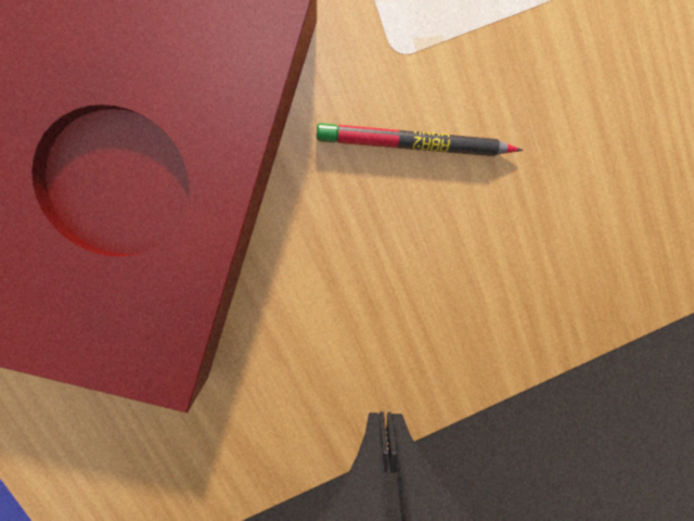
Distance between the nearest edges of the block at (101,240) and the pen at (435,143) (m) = 0.012
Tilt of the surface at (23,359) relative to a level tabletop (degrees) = 0
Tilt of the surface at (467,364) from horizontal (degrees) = 0
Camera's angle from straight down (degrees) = 11
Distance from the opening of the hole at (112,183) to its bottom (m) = 0.006
